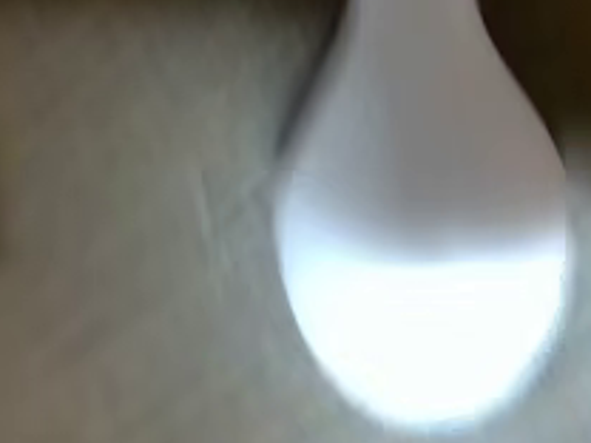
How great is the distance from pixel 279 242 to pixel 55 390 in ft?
0.128

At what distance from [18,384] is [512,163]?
2.79 inches

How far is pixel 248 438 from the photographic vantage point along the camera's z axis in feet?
0.422

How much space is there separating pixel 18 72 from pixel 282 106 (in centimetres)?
3.0

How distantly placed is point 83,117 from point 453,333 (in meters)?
0.049

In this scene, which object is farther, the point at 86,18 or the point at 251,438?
the point at 251,438

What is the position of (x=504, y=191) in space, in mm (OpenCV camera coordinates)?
(24, -3, 102)

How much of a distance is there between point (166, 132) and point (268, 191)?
0.54 inches

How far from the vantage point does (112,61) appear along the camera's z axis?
0.342ft

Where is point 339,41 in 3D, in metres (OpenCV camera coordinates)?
(0.005, -0.020, 0.101)

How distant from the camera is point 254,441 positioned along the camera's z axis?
12.9 cm

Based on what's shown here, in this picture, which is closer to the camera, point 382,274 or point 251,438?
point 382,274

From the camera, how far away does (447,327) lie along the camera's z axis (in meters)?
0.108

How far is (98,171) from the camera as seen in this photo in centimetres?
11.1

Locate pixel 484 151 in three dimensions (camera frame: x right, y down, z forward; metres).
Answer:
(0.021, -0.008, 0.102)

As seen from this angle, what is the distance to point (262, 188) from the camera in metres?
0.110

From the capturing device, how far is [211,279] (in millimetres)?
117

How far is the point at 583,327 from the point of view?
0.116m

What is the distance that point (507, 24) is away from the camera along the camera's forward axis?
98 millimetres

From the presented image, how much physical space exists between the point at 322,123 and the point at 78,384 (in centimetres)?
5.0
